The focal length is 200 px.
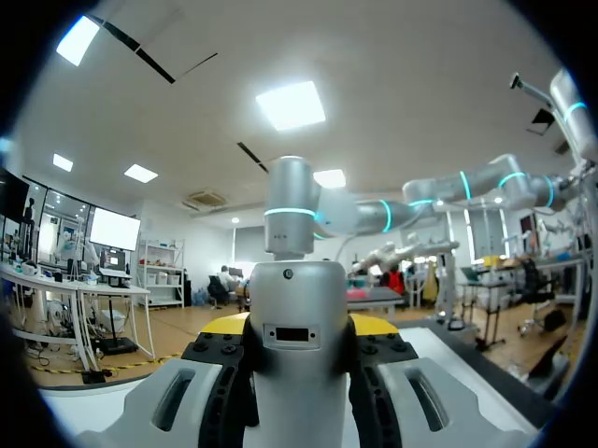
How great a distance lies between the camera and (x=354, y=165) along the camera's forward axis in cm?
302.8

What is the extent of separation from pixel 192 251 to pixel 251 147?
3.658m

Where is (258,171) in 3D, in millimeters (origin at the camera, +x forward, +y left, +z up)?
(3162, 762, 1006)

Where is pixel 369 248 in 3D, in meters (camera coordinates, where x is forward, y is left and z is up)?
(4.842, -1.672, -0.450)

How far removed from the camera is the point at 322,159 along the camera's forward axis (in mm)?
2873

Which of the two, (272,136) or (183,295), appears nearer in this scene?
(272,136)

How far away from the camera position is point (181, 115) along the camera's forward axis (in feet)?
5.539

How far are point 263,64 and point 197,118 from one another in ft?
3.417

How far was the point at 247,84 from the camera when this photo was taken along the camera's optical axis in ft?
4.863

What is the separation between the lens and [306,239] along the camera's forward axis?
1.164 ft

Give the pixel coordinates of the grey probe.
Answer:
(299, 285)

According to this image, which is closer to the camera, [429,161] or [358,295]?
[358,295]

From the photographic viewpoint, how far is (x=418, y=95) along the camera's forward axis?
4.868 ft

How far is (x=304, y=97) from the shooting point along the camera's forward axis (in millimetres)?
1633

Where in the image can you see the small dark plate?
[291,332]

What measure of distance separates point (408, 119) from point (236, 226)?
5.235 metres

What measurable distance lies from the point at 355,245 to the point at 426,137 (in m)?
3.290

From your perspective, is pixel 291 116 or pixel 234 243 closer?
pixel 291 116

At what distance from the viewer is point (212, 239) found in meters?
5.417
